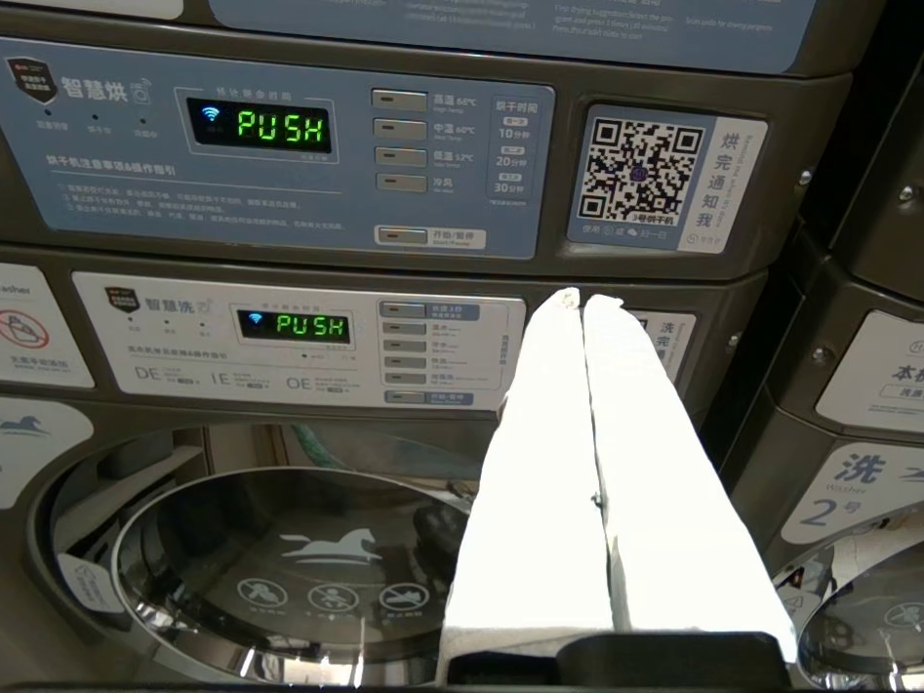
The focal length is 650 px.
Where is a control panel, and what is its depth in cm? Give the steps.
Location: (259, 146)
Edge pixels: (3, 131), (542, 179)
Size in the image = sqrt((542 - 3)**2 + (179 - 131)**2) = 541 px
Physical size ~ 28.0 cm
Depth = focal length * physical size / size in the image = 650 * 28.0 / 541 = 33.6 cm
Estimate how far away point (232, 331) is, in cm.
41.9
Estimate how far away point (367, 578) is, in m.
0.675
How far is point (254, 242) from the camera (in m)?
0.372
